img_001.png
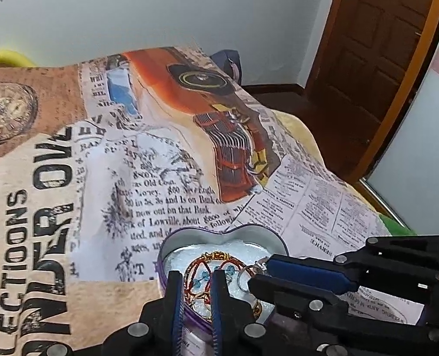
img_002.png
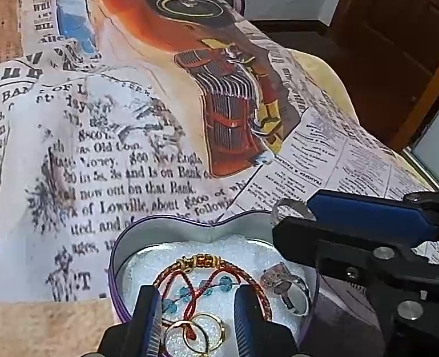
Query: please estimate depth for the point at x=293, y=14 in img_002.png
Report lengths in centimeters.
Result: About 185.1cm.
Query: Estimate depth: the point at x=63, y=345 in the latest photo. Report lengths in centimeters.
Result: About 14.0cm.
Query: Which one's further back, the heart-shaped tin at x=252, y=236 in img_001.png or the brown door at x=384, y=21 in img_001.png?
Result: The brown door.
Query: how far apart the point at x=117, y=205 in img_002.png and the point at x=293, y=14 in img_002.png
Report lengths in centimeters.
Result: About 198.3cm.
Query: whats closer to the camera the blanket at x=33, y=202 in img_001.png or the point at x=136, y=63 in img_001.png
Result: The blanket at x=33, y=202 in img_001.png.
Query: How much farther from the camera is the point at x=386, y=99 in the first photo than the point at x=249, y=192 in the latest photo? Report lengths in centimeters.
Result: 123.9cm.
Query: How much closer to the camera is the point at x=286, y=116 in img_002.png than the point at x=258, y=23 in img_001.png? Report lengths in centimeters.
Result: 118.0cm.
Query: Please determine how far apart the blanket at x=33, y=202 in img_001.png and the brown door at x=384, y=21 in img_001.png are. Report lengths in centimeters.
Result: About 198.5cm.
